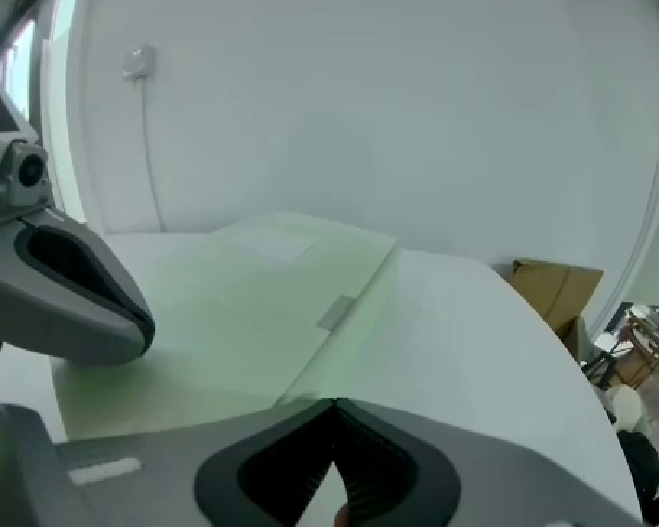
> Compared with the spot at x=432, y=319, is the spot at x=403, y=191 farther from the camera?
Yes.
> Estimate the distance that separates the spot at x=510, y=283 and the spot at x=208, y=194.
92.0 centimetres.
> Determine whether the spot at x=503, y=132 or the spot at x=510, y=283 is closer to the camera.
The spot at x=503, y=132.
